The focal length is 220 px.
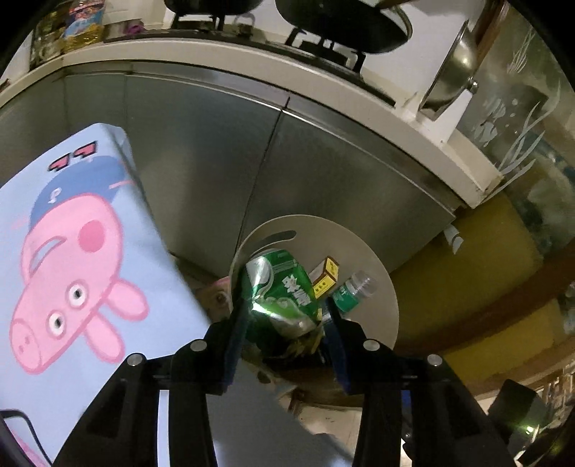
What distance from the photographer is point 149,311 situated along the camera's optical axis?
0.133 metres

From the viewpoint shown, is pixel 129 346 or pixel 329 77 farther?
pixel 329 77

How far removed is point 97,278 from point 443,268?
503 millimetres

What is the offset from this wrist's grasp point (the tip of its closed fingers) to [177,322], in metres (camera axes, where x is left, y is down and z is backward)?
(0.075, 0.018, -0.006)

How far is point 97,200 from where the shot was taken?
15.3 cm

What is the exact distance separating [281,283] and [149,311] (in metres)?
0.156

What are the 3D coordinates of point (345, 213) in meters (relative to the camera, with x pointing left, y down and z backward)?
(-0.116, -0.062, -0.400)

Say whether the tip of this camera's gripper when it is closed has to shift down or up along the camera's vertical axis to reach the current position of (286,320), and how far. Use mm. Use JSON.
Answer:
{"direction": "down", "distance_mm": 46}

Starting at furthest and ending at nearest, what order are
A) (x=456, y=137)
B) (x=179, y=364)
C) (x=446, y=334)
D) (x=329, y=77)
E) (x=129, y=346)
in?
1. (x=456, y=137)
2. (x=446, y=334)
3. (x=329, y=77)
4. (x=129, y=346)
5. (x=179, y=364)

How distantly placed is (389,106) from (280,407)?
0.398 meters

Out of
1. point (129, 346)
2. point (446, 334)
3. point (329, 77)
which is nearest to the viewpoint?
point (129, 346)

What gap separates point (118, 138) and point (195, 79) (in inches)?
6.59

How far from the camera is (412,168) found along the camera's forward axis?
29.6cm

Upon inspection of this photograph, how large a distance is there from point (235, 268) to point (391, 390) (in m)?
0.183

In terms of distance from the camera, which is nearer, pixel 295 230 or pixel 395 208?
pixel 295 230

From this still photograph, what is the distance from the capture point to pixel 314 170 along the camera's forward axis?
35.7cm

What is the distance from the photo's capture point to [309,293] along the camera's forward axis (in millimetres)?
265

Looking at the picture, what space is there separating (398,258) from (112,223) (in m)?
0.493

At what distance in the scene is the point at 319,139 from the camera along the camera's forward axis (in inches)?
12.40

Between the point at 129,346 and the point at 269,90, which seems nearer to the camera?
the point at 129,346

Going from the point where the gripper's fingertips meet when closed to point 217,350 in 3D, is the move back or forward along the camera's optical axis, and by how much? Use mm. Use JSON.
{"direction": "back", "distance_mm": 54}

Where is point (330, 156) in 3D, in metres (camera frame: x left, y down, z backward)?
(-0.075, -0.146, -0.329)

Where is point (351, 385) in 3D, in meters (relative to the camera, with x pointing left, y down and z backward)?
(-0.023, 0.047, -0.062)

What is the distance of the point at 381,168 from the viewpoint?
0.315m

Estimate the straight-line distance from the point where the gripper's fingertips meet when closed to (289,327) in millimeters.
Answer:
111

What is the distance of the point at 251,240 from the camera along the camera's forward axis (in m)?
0.237

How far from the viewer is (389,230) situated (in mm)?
395
